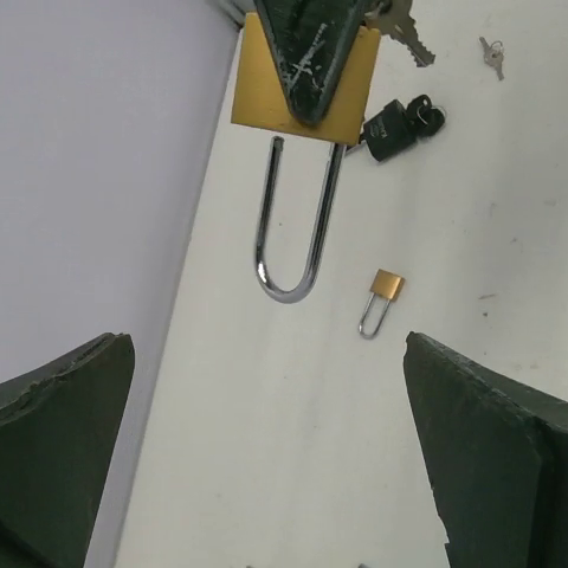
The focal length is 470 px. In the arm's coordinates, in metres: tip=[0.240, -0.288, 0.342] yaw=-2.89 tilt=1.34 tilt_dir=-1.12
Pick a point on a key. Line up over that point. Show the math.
Key: at (392, 18)
Where the gripper would land: (526, 428)
Gap right in the picture ≈ 0.046 m, after correcting for the viewing angle (in raw pixels, the point is left of the landing spot)
Gap up in the picture ≈ 0.138 m
Picture right, in the arm's axes = (cos(yaw), sin(yaw)) = (cos(-2.89), sin(-2.89)) = (-0.969, -0.249)
Picture up, in the arm's axes = (-sin(yaw), cos(yaw)) = (0.249, -0.969)
Move = gap right × picture right + gap up × picture up = 0.046 × (-0.969, -0.249) + 0.138 × (0.249, -0.969) = (-0.010, -0.145) m
Target = tip + move = (0.240, -0.288) + (-0.010, -0.145) = (0.230, -0.433) m
Length of the move = √((-0.010)² + (-0.145)²) = 0.145 m
Lined up before the move (within 0.02 m)? 0.145 ≥ 0.02, so no
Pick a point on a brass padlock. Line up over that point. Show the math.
Brass padlock: at (260, 107)
Where the gripper would land: (526, 428)
Gap right in the picture ≈ -0.009 m
Gap up in the picture ≈ 0.108 m
Picture right, in the arm's axes = (cos(yaw), sin(yaw)) = (cos(-2.89), sin(-2.89)) = (-0.969, -0.249)
Picture up, in the arm's axes = (-sin(yaw), cos(yaw)) = (0.249, -0.969)
Move = gap right × picture right + gap up × picture up = -0.009 × (-0.969, -0.249) + 0.108 × (0.249, -0.969) = (0.036, -0.102) m
Target = tip + move = (0.240, -0.288) + (0.036, -0.102) = (0.276, -0.390) m
Length of the move = √(0.036² + (-0.102)²) = 0.108 m
Lined up before the move (within 0.02 m)? 0.108 ≥ 0.02, so no
